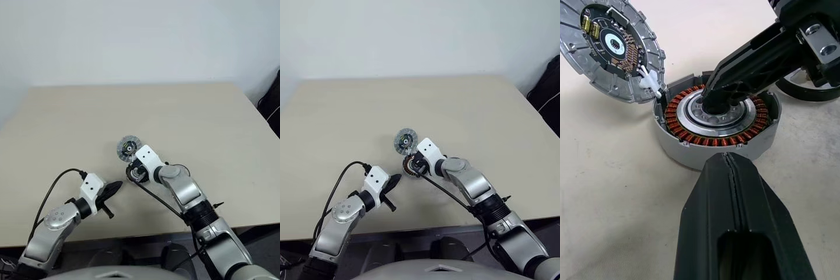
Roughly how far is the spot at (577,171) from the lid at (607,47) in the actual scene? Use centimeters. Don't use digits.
nine centimetres

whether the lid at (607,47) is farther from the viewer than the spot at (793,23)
yes

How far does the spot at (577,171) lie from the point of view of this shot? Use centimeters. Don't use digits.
seventeen centimetres

